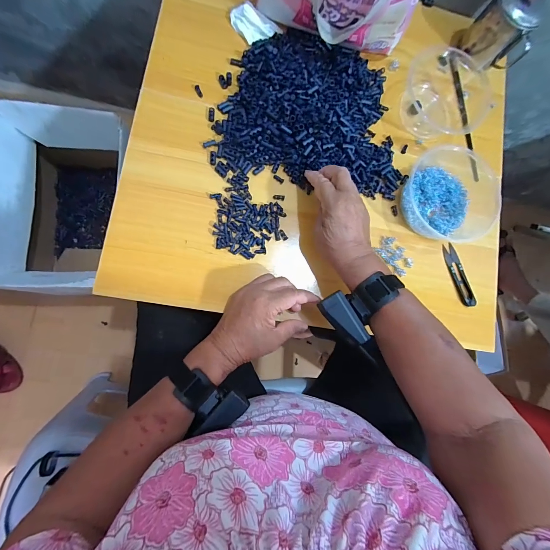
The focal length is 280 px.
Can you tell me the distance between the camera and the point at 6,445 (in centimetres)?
78.3

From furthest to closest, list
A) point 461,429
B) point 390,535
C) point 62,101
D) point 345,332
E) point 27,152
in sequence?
point 62,101
point 27,152
point 345,332
point 461,429
point 390,535

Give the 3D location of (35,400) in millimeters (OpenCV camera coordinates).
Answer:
(-709, 370, 818)

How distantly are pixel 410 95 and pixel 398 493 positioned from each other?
0.53m

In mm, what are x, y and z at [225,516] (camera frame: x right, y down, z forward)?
(-35, 171, 196)

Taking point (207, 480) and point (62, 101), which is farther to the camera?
point (62, 101)

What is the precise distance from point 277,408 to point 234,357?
0.09m

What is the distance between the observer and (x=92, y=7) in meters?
0.58

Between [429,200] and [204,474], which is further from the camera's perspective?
[429,200]

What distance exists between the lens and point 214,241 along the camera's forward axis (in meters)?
0.39

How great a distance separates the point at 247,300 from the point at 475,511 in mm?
278

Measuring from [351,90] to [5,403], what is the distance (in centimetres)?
113.6

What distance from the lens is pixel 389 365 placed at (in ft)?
1.07

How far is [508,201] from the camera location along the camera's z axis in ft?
3.36

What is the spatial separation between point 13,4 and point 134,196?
26.32 inches

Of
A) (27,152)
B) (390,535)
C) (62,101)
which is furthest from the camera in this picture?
(62,101)

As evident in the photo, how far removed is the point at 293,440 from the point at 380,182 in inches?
14.77

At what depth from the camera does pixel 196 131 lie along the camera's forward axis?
0.40m

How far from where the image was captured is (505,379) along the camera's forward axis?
103.3 centimetres

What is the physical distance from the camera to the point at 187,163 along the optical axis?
15.56 inches

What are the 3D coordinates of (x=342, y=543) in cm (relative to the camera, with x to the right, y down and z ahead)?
(4.4, 17.7, 18.2)

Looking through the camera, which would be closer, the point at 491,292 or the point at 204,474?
the point at 204,474

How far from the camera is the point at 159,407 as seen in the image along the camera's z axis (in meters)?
0.30
